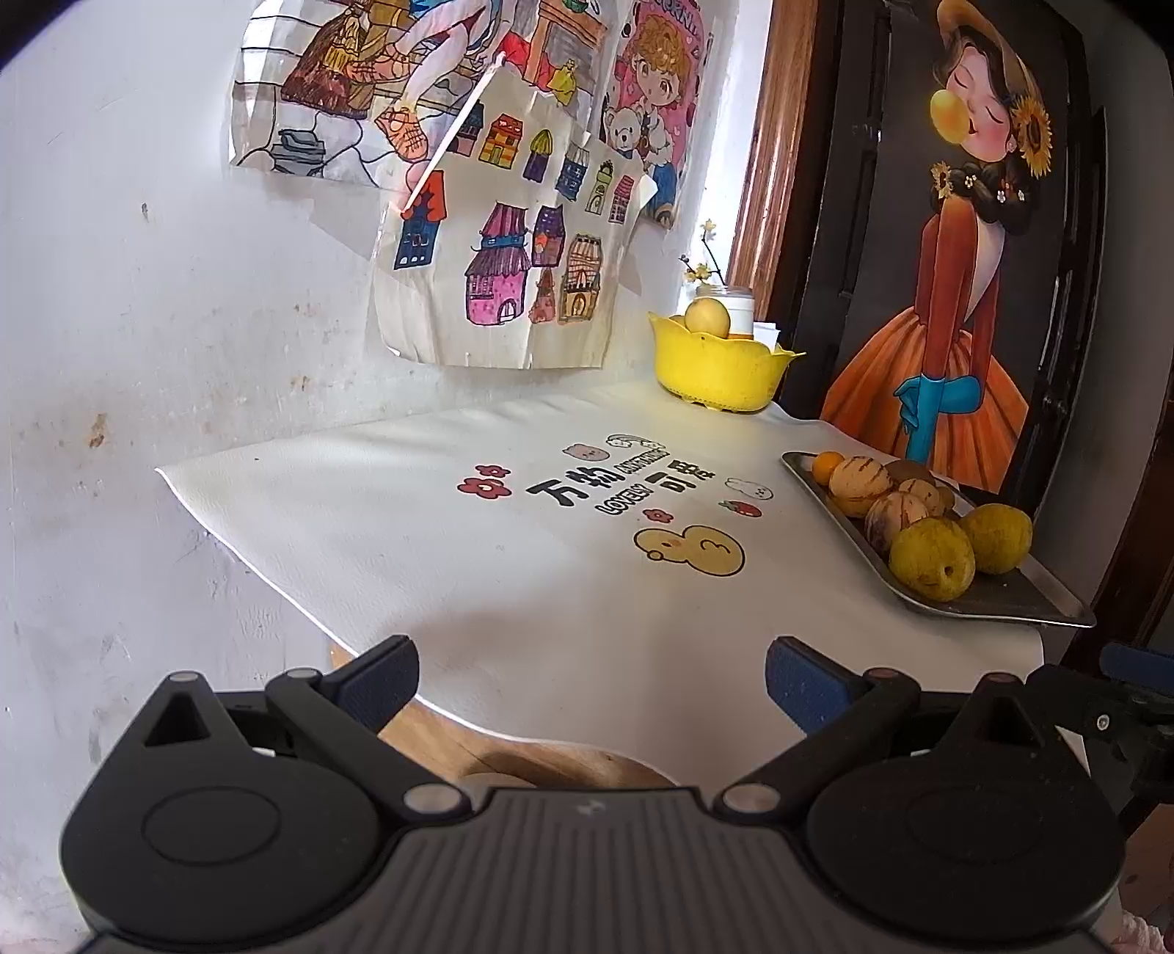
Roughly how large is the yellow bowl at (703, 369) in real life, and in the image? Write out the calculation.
Physical size ≈ 16.8 cm
Edges: (655, 354), (778, 386)
Size in the image = √((778 - 655)² + (386 - 354)²) = 127 px
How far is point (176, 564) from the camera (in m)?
0.274
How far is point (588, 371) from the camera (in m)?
0.650
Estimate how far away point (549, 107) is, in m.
0.392
